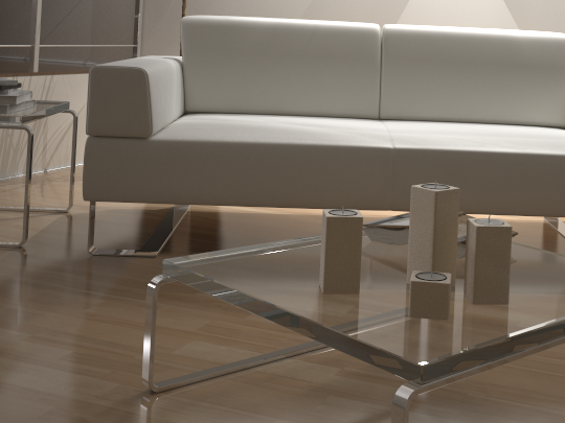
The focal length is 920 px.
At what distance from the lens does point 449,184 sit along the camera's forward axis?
2688mm

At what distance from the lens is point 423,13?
412cm

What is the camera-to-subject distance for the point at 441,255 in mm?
1704

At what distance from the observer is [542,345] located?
154cm

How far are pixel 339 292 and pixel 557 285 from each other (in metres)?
0.43

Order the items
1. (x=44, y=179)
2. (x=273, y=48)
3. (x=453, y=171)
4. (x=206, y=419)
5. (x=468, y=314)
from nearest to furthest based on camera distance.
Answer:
(x=468, y=314), (x=206, y=419), (x=453, y=171), (x=273, y=48), (x=44, y=179)

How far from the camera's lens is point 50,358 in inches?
82.1

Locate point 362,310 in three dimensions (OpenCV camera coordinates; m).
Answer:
(0.14, 0.16, 1.59)

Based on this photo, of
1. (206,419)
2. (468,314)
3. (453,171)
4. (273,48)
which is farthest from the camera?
(273,48)

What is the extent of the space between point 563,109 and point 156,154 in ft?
4.86

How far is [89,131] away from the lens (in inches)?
106

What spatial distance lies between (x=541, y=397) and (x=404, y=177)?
92cm

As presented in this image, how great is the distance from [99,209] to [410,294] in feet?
7.23

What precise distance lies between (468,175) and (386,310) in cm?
117

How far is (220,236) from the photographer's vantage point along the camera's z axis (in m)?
3.19

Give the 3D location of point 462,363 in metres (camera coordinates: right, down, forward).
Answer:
(0.27, 0.22, 1.41)

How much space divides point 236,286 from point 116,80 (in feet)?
3.75

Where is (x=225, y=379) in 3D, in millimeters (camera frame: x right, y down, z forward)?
(-109, 328, 1984)

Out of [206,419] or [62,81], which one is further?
[62,81]

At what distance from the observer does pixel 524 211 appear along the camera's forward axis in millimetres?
2701

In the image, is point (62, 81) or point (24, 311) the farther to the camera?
point (62, 81)

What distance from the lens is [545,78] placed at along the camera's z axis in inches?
127

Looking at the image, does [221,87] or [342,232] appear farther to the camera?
[221,87]
